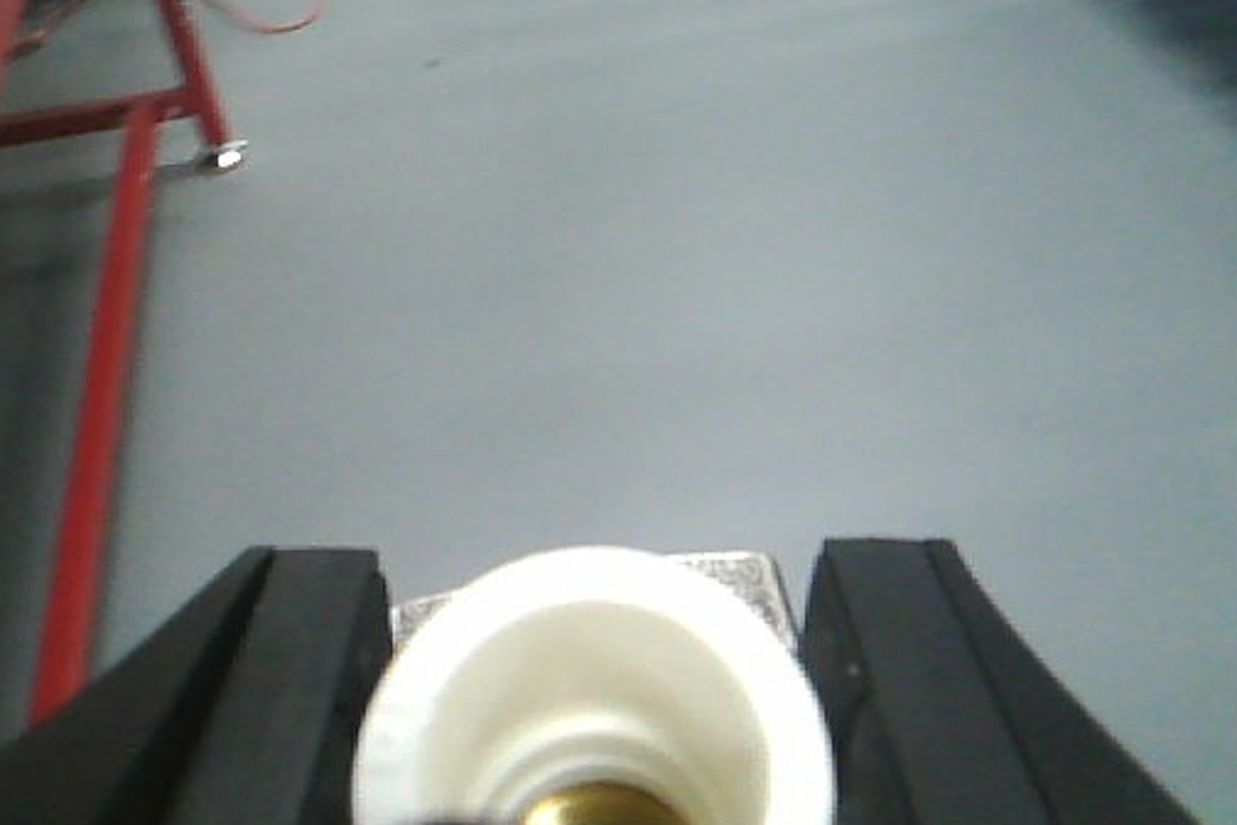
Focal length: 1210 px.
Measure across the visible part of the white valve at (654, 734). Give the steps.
True size ≈ 4.0 cm
Endpoints: (367, 717), (830, 745)
Apparent size = √((830 − 367)² + (745 − 717)²) = 464 px
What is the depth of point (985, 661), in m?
0.100
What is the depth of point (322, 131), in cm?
200.8
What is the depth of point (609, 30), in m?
2.160
